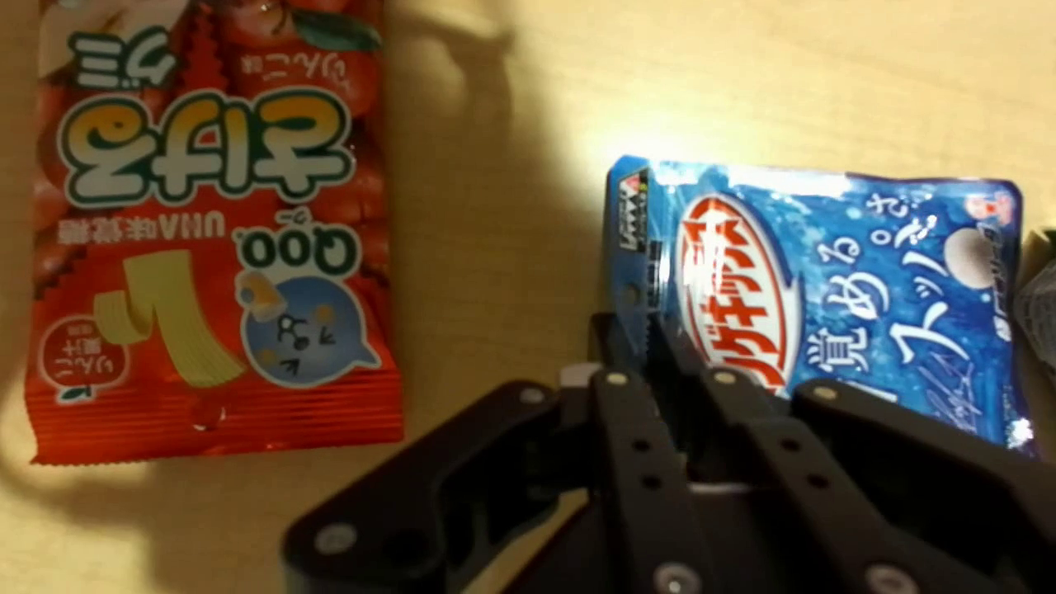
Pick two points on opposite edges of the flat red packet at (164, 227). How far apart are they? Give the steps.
Physical span ≈ 9.6 cm
Edge pixels: (34, 233), (387, 219)
Apparent span = √((387 − 34)² + (233 − 219)²) = 353 px
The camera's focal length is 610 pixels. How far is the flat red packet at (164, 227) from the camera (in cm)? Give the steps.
Depth = focal length × physical span / apparent span = 610 × 9.6 / 353 = 16.6 cm
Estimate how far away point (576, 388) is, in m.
0.14
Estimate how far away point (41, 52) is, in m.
0.17
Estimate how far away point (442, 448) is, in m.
0.10
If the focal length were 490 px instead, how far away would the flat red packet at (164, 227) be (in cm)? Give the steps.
Depth = focal length × physical span / apparent span = 490 × 9.6 / 353 = 13.3 cm
